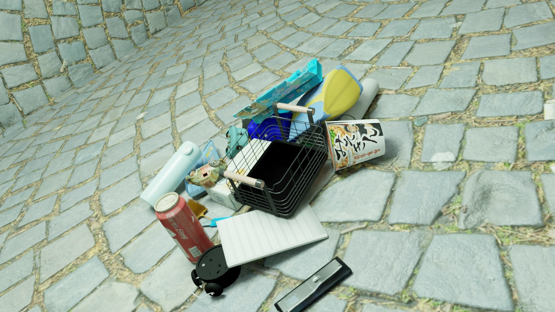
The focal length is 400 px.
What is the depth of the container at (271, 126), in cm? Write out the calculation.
Edges: (248, 134), (291, 124)
Real size ≈ 12.6 cm
Apparent size = √((291 - 248)² + (134 - 124)²) = 44 px
Depth = focal length × real size / apparent size = 400 × 12.6 / 44 = 114.5 cm
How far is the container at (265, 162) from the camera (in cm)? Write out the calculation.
Edges: (314, 108), (240, 203)
Real size ≈ 27.5 cm
Apparent size = √((314 - 240)² + (203 - 108)²) = 120 px
Depth = focal length × real size / apparent size = 400 × 27.5 / 120 = 91.7 cm
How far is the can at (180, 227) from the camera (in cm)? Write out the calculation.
Edges: (162, 195), (203, 253)
Real size ≈ 15.2 cm
Apparent size = √((203 - 162)² + (253 - 195)²) = 71 px
Depth = focal length × real size / apparent size = 400 × 15.2 / 71 = 85.6 cm
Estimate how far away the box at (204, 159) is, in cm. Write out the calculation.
Edges: (216, 148), (189, 195)
Real size ≈ 15.7 cm
Apparent size = √((216 - 189)² + (195 - 148)²) = 54 px
Depth = focal length × real size / apparent size = 400 × 15.7 / 54 = 116.3 cm
